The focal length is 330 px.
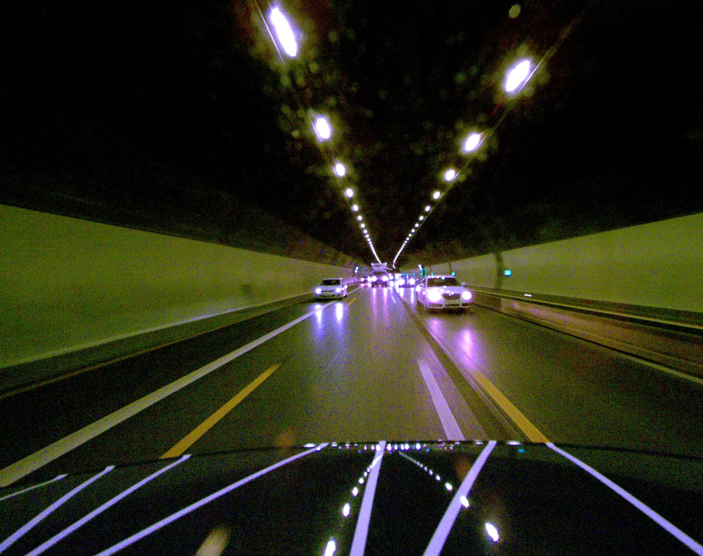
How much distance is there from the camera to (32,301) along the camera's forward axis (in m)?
7.35

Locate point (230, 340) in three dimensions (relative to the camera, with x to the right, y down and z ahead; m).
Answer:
(-3.33, 1.74, 9.55)

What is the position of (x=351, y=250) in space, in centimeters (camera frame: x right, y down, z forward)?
(40, -436, 5256)

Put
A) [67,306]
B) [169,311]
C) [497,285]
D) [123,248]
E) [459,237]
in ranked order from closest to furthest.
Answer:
[67,306] → [123,248] → [169,311] → [497,285] → [459,237]

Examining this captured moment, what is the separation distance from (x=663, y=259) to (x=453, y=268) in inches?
1361

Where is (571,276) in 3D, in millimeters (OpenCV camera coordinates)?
(11351, -52, 15658)

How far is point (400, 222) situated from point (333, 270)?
11.8 metres

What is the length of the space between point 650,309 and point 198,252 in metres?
16.6

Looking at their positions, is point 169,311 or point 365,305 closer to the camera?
point 169,311

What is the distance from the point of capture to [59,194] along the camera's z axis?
7414 mm

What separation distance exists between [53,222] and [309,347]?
599 centimetres

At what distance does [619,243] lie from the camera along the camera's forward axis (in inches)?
477

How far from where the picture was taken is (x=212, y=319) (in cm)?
1373

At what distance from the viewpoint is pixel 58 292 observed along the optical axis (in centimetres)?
790

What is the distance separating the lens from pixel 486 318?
11111 mm

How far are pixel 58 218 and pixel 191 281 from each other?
541cm

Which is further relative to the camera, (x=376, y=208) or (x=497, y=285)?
(x=376, y=208)

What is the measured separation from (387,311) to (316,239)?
15.7m

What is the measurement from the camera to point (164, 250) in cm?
1119

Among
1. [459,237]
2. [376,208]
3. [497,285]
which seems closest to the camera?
[497,285]

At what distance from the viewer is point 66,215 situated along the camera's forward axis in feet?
25.4

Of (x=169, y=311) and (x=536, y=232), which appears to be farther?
(x=536, y=232)

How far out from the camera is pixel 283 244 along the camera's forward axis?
71.9 feet
